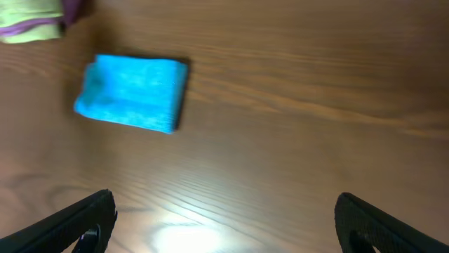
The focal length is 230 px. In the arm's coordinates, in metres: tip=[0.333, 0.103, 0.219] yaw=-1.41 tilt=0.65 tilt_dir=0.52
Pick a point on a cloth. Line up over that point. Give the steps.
Cloth: pixel (131, 94)
Going straight down, the gripper lands at: (266, 178)
Error right in the picture ≈ -0.196 m
Error up in the picture ≈ 0.123 m
Picture right, in the arm's axes = (cos(yaw), sin(yaw)) = (cos(-1.41), sin(-1.41)) = (0.160, -0.987)
Picture up, in the arm's axes = (-sin(yaw), cos(yaw)) = (0.987, 0.160)
Move = error right × picture right + error up × picture up = -0.196 × (0.160, -0.987) + 0.123 × (0.987, 0.160) = (0.090, 0.213) m
New position = tip + move = (0.333, 0.103) + (0.090, 0.213) = (0.423, 0.316) m
Distance to move = √(0.090² + 0.213²) = 0.231 m
Lined up to begin with (within 0.02 m)? 0.231 ≥ 0.02, so no
